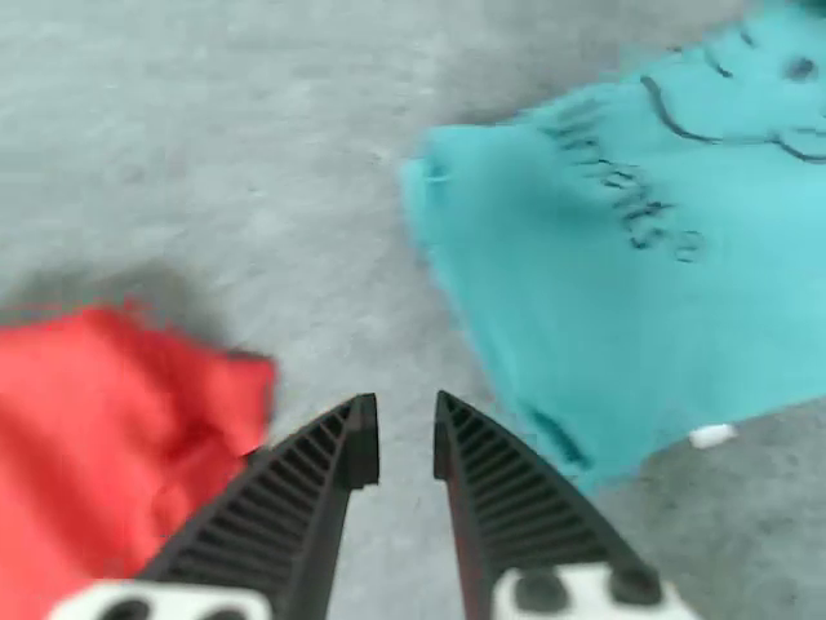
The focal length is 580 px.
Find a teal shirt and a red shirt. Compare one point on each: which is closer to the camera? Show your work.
Teal shirt: at (620, 258), depth ≈ 23.6 cm
Red shirt: at (92, 425), depth ≈ 20.4 cm
Compare the depths: 20.4 < 23.6
Closer to the camera: red shirt
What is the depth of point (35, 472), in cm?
19.4
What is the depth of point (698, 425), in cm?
23.1
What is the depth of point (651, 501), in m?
0.23
